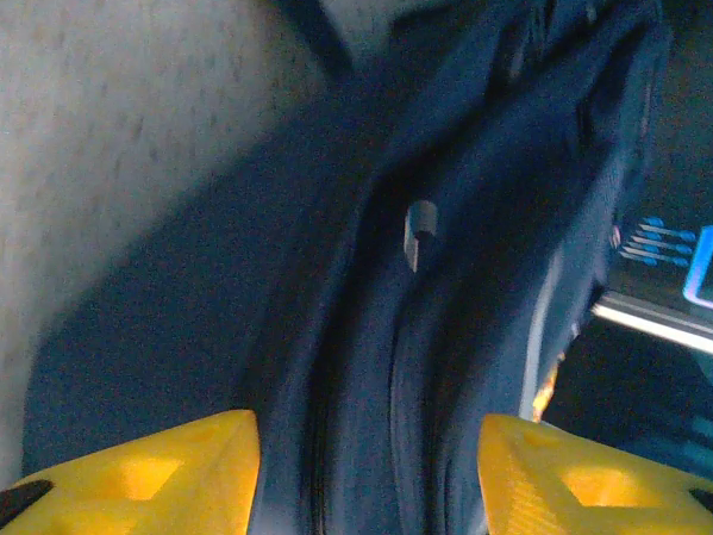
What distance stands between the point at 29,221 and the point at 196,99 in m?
0.067

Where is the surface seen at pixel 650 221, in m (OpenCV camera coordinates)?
(0.399, -0.063, 0.619)

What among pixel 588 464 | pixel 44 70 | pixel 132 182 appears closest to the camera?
pixel 588 464

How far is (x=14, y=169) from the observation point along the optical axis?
0.129m

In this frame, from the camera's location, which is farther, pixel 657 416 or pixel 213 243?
pixel 657 416

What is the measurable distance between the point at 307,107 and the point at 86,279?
112mm

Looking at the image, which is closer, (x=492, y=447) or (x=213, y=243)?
(x=492, y=447)

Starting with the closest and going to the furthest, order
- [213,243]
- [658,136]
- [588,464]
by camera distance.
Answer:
[588,464] < [213,243] < [658,136]

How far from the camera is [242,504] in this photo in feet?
0.276

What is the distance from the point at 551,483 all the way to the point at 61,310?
150mm

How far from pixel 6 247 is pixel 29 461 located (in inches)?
2.86

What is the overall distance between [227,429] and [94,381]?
0.329 ft

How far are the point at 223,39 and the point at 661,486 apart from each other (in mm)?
175

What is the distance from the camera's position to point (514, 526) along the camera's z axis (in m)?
0.073

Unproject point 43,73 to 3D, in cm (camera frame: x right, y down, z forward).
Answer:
(-8.6, -5.4, 12.7)

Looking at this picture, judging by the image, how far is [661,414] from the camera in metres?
0.771

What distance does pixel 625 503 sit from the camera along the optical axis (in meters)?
0.067

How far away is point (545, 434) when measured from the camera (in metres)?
0.078

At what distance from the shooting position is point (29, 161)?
0.131 m

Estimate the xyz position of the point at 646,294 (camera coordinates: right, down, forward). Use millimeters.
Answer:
(513, 48, 805)

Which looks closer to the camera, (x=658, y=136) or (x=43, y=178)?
(x=43, y=178)

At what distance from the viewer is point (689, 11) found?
1.191 feet

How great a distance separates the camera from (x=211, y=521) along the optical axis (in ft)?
0.226
